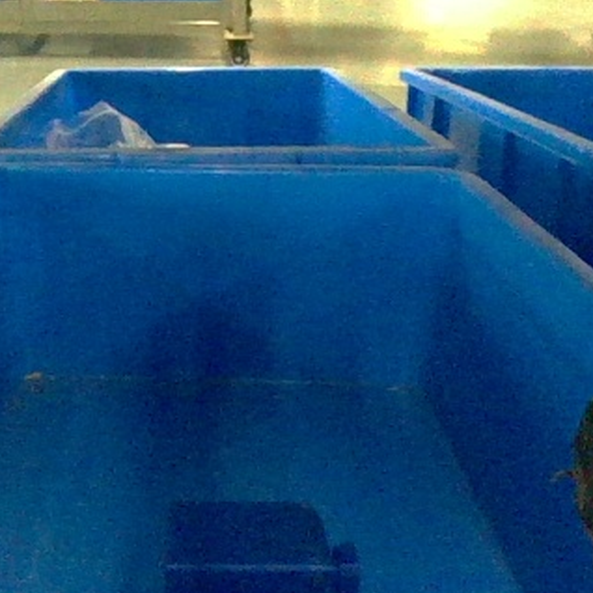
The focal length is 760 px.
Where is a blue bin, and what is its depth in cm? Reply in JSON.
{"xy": [235, 114], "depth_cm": 93.1}
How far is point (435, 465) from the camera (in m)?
0.440
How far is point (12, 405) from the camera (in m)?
0.502
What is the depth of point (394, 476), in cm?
43.4
